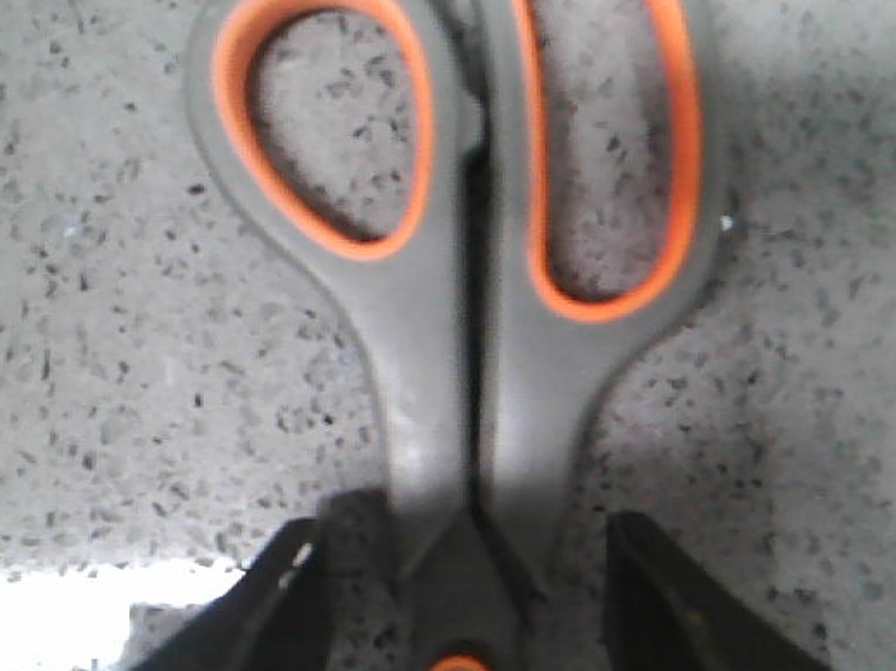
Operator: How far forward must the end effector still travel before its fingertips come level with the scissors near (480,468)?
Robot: 7 mm
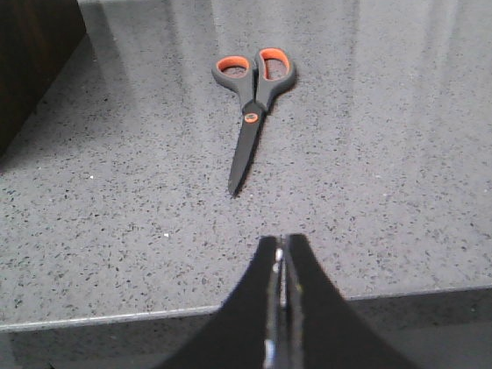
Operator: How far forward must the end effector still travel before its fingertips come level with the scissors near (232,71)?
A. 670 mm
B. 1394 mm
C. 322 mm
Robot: C
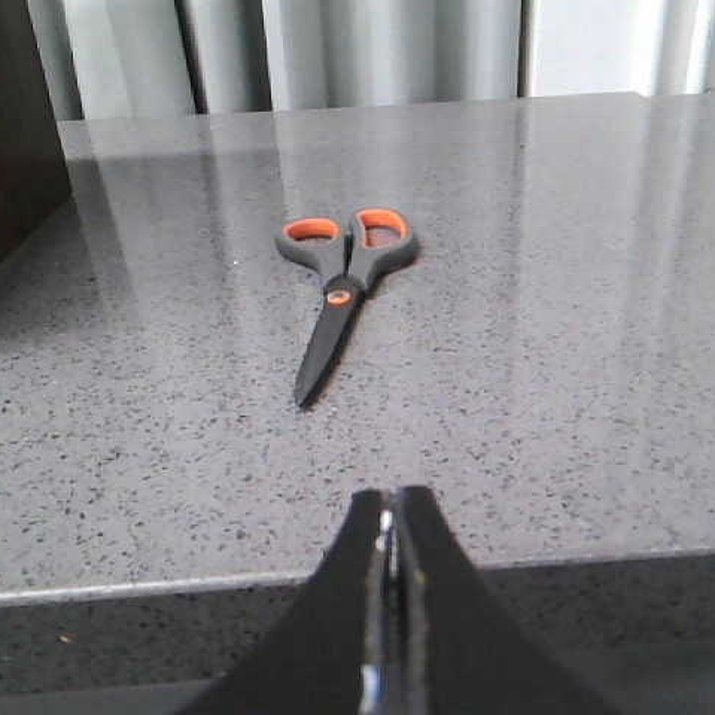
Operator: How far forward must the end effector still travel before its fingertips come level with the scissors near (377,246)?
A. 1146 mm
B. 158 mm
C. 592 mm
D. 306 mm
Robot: D
